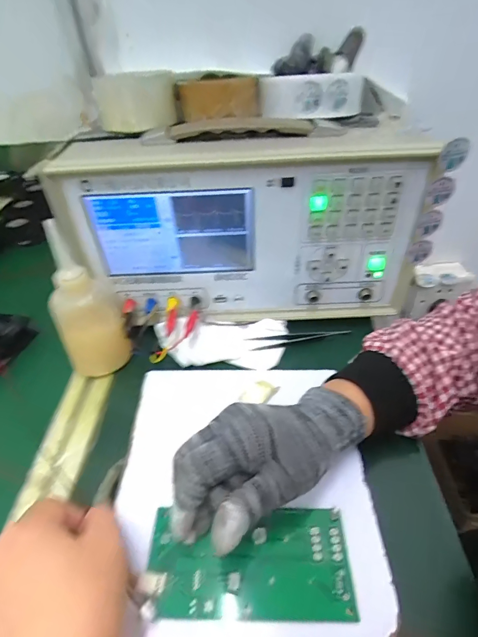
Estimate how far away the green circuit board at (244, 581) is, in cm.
24.2
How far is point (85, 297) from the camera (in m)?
0.33
